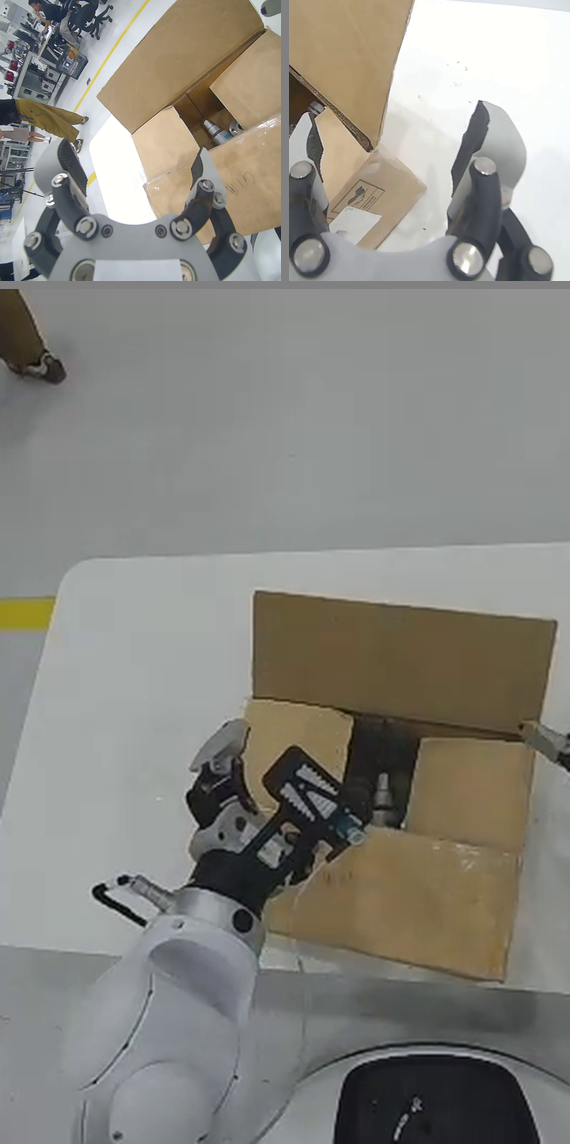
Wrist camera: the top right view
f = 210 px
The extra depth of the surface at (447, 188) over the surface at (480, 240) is 22.1 centimeters.
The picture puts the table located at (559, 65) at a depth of 31.3 centimeters.
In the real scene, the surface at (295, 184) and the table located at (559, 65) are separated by 35.6 centimeters, point to point.
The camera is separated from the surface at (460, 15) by 39.7 centimeters.
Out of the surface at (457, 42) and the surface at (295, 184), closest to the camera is the surface at (295, 184).
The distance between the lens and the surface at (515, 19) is 35.9 centimeters.
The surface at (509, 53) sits 33.9 centimeters from the camera.
